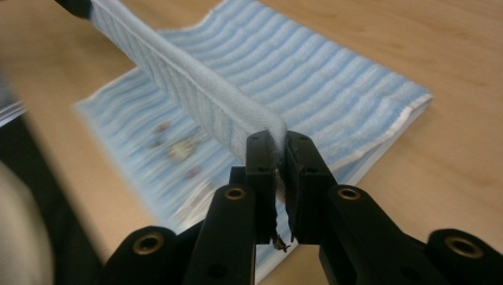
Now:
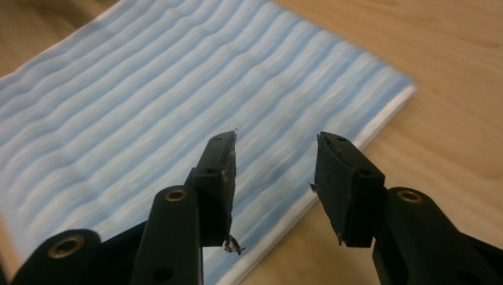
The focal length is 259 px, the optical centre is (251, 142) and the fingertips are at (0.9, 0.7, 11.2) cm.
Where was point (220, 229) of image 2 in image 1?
[269, 227]
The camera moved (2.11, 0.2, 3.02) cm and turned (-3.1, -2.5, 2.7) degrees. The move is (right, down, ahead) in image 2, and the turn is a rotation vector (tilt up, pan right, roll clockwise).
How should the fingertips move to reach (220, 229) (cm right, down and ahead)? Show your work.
Match in image 1: (269, 227)
Lens distortion: small
Corrected for the turn = (269, 227) rotated by (3.1, 2.5, -2.7) degrees = (284, 211)
Parallax in x = 284 - 220 = 64 px
Pixels from centre = 284 - 251 = 33 px
Depth = (focal length × move right - pixels from centre × move ahead) / parallax = (259 × 2.11 - 33 × 3.02) / 64 = (546.49 - 99.66) / 64 = 446.83 / 64 = 7.0 cm
Right of the camera = (x - centre x) × depth / focal length = (220 - 251) × 7.0 / 259 = -0.8 cm
Down from the camera = (y - centre y) × depth / focal length = (229 - 142) × 7.0 / 259 = 2.4 cm
From the fingertips = (right, down, depth) - fingertips = (-0.8, 2.4, 7.0) - (0.9, 0.7, 11.2) = (-1.7, 1.7, -4.2) cm
If I closed now, would that point be between the fingertips? maybe
